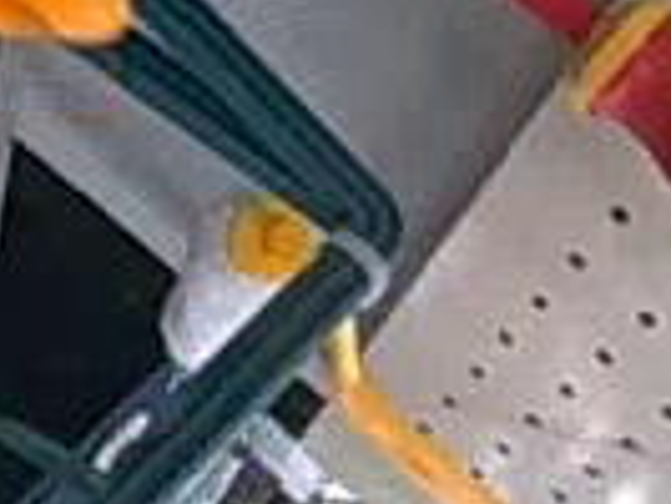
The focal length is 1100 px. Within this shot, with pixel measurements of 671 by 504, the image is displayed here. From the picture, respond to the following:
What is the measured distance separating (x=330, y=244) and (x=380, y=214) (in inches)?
0.54

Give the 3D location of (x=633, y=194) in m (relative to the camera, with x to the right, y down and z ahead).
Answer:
(0.089, -0.017, 0.320)

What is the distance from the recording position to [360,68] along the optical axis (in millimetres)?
418

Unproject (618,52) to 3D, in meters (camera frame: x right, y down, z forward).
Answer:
(0.048, -0.034, 0.181)

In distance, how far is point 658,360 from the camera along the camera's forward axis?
0.36 metres

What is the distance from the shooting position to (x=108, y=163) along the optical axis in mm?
589

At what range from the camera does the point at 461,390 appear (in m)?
0.44

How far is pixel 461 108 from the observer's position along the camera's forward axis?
395mm

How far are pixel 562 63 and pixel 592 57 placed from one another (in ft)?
0.57

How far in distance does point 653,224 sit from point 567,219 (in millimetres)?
31

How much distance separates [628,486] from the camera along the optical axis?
40.6 centimetres

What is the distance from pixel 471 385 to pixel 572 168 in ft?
0.42

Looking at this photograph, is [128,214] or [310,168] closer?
[310,168]

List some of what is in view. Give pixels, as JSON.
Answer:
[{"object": "crate", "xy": [138, 52]}]

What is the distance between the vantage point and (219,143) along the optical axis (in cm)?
24.2

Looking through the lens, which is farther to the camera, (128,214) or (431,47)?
(128,214)

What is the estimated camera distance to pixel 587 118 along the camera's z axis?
12.35 inches
